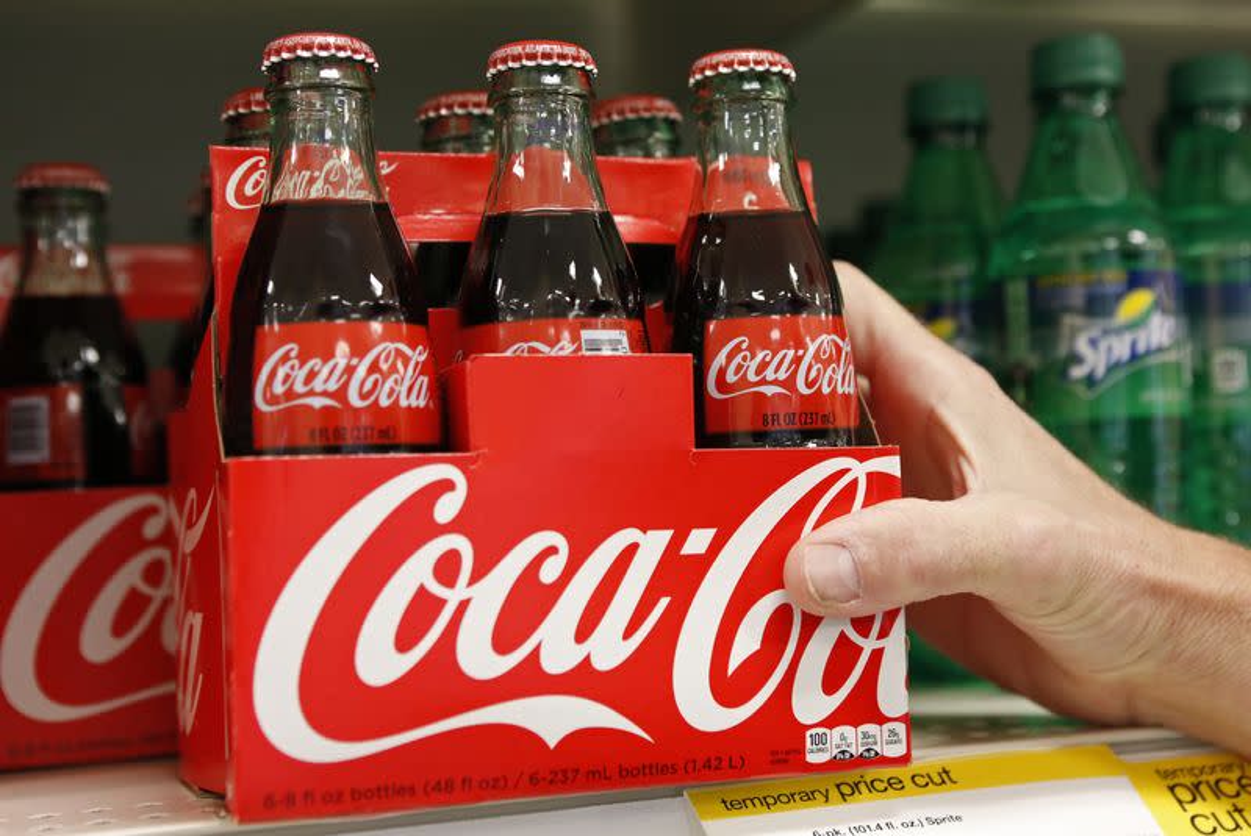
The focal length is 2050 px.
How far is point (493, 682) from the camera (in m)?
0.481
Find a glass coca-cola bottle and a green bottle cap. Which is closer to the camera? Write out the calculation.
Glass coca-cola bottle: pixel (326, 277), depth ≈ 50.0 cm
Green bottle cap: pixel (1076, 63), depth ≈ 74.8 cm
Depths: 50.0 < 74.8
Closer: glass coca-cola bottle
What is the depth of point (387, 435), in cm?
49.0
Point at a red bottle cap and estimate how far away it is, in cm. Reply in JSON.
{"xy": [318, 49], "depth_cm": 50.0}
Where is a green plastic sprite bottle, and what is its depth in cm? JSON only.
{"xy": [1093, 283], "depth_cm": 68.7}
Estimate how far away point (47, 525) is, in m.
0.584
